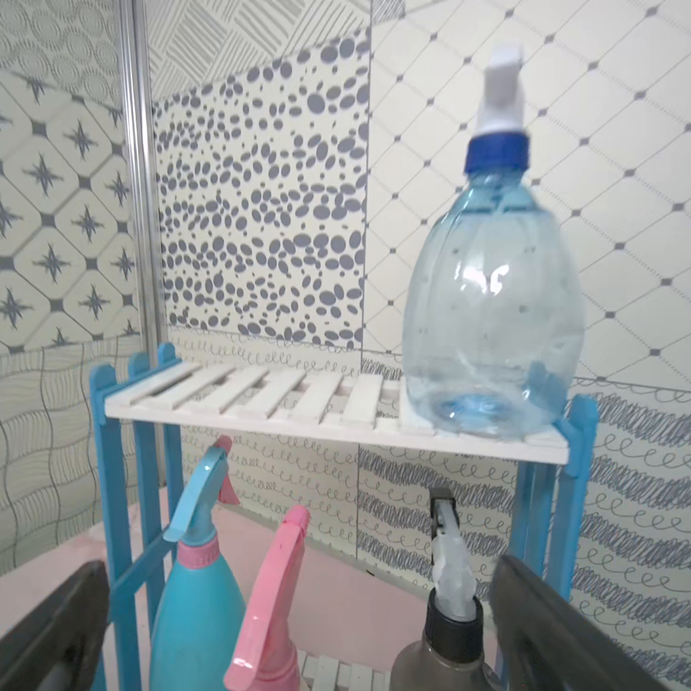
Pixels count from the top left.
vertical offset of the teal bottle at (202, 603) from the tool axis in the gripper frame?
down: 19.5 centimetres

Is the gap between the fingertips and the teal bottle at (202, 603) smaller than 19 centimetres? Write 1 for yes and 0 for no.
0

